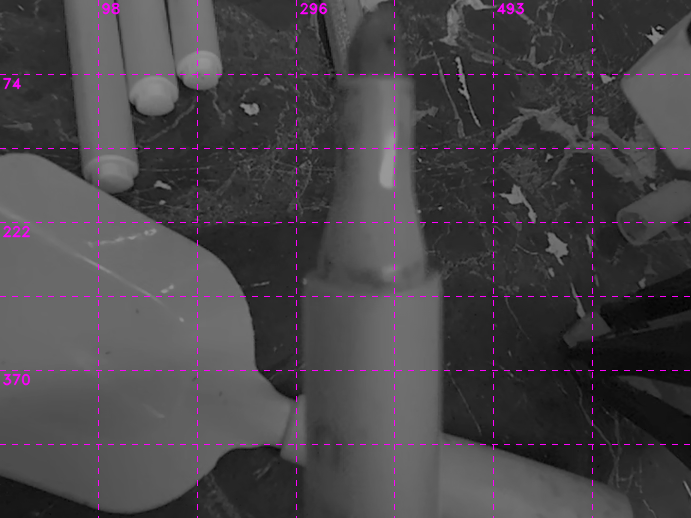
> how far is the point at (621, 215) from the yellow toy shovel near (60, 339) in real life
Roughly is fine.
Roughly 21 centimeters in a straight line.
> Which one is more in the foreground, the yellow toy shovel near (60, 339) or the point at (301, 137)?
Going with the yellow toy shovel near (60, 339).
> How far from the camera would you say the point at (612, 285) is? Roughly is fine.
Depth: 25 centimeters.
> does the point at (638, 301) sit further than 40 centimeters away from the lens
no
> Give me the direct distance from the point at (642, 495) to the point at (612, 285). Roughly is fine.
It comes to 7 centimeters.
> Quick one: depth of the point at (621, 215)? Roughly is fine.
Close to 26 centimeters.
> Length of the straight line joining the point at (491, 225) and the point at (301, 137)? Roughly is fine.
It's about 8 centimeters.
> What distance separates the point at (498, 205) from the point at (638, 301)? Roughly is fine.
Approximately 6 centimeters.
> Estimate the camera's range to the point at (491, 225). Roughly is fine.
It's roughly 24 centimeters from the lens.
